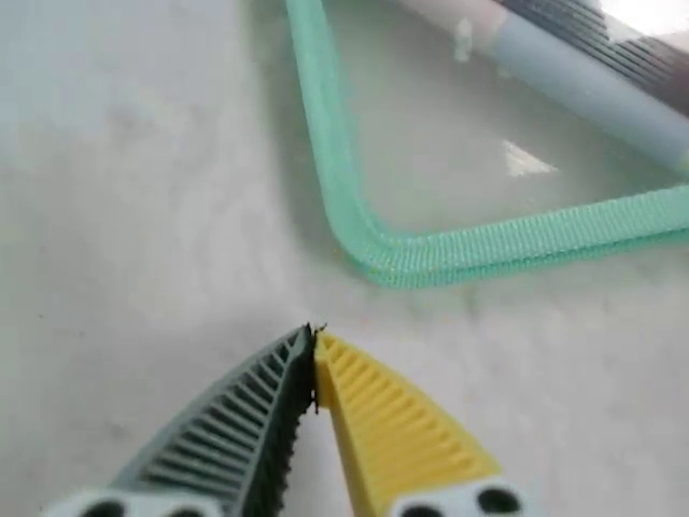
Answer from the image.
Who's closer to the camera, the point at [295, 19] or the point at [163, 461]?
(A) the point at [163, 461]
(B) the point at [295, 19]
-> (A)
How far is the point at [563, 214] from where the picture was taken?
(A) 13.1 cm
(B) 20.9 cm
-> (A)
distance from the point at [445, 126] to the point at [684, 401]?
(A) 93.0 cm
(B) 10.1 cm
(C) 21.2 cm
(D) 44.4 cm
-> (B)
Determine whether the point at [445, 126] is positioned at a distance of less than 7.2 cm from the camera.
(A) Yes
(B) No
-> (B)
